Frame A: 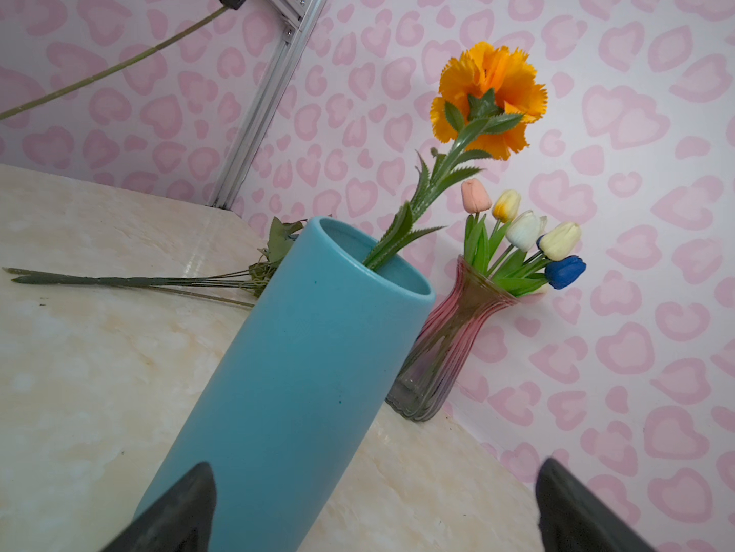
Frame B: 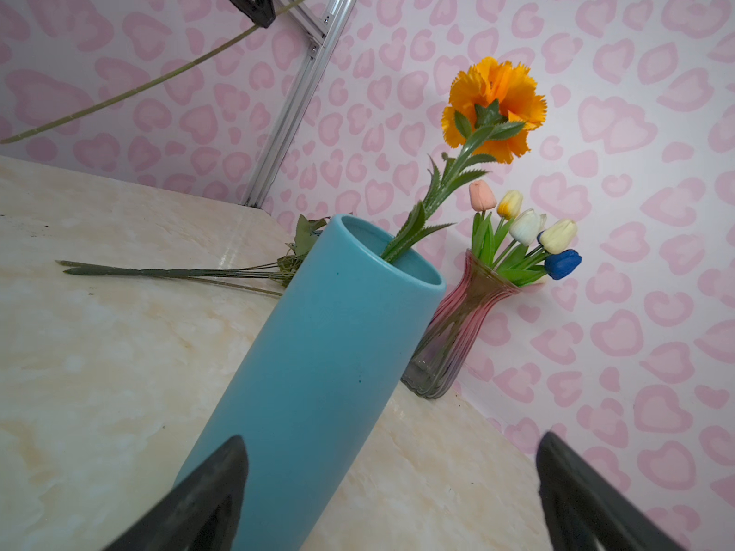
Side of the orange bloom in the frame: right.
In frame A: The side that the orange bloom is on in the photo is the right.
